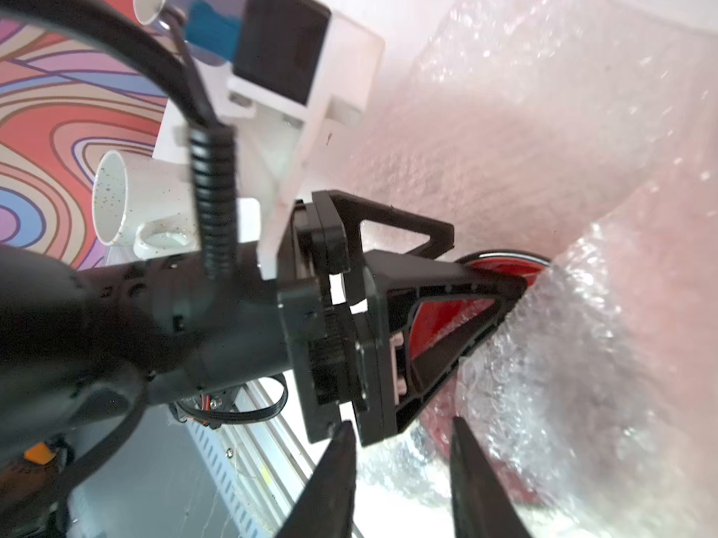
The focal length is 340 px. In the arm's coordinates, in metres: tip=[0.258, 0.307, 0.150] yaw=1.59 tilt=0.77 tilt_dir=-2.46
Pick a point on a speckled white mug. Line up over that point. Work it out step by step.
Speckled white mug: pixel (138, 200)
Spot straight below the gripper: (518, 357)
Gap right in the image ≈ -0.326 m
Gap up in the image ≈ 0.114 m
Image right, in the arm's axes = (cos(yaw), sin(yaw)) = (cos(1.59), sin(1.59)) = (-0.019, 1.000)
Image up, in the arm's axes = (-sin(yaw), cos(yaw)) = (-1.000, -0.019)
Move = gap right × image right + gap up × image up = -0.326 × (-0.019, 1.000) + 0.114 × (-1.000, -0.019) = (-0.108, -0.328) m
Goal = tip + move = (0.258, 0.307) + (-0.108, -0.328) = (0.150, -0.021) m
Distance to move = √((-0.108)² + (-0.328)²) = 0.345 m
Lined up to begin with (within 0.02 m)? 0.345 ≥ 0.02, so no
